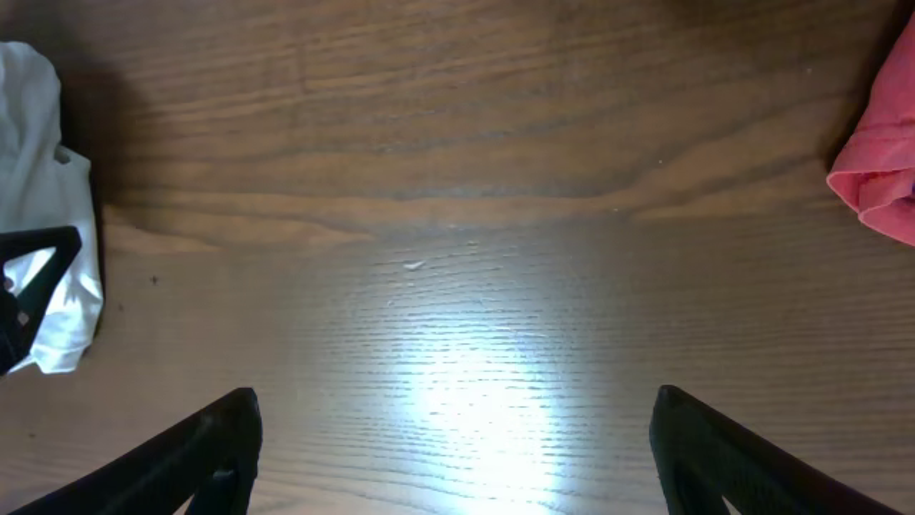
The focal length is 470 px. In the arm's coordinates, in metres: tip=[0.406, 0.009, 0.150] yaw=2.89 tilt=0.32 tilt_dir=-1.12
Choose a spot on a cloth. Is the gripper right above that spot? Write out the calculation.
Cloth: pixel (46, 198)
Going straight down, the gripper lands at: (518, 268)
Error right in the image ≈ -0.276 m
Error up in the image ≈ 0.034 m
Image right, in the arm's axes = (cos(yaw), sin(yaw)) = (cos(2.89), sin(2.89)) = (-0.969, 0.249)
Image up, in the arm's axes = (-sin(yaw), cos(yaw)) = (-0.249, -0.969)
Move = error right × image right + error up × image up = -0.276 × (-0.969, 0.249) + 0.034 × (-0.249, -0.969) = (0.259, -0.102) m
Goal = tip + move = (0.406, 0.009) + (0.259, -0.102) = (0.665, -0.093) m
Distance to move = √(0.259² + (-0.102)²) = 0.278 m
Lined up (within 0.02 m)? 0.278 ≥ 0.02, so no
